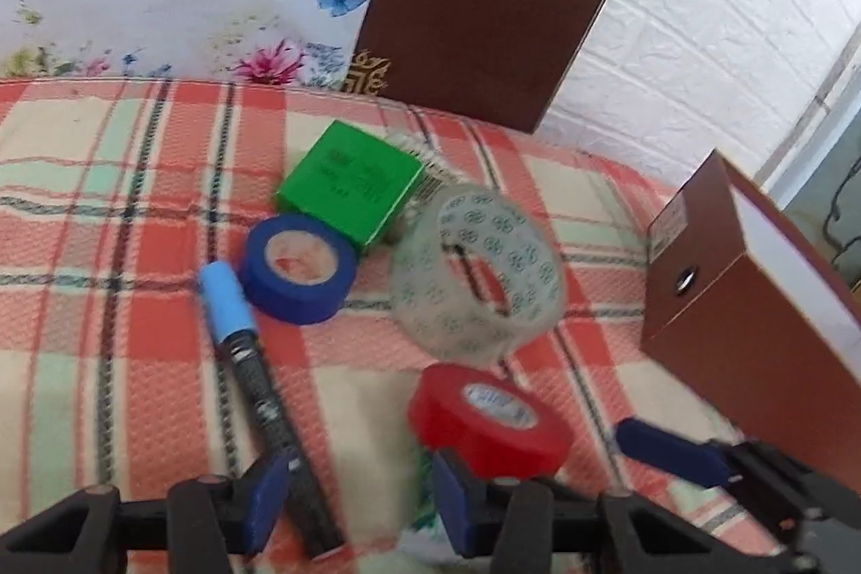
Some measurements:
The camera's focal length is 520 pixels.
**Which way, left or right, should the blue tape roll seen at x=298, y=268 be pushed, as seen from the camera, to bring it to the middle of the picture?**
right

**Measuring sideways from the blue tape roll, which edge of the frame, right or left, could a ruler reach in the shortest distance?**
left

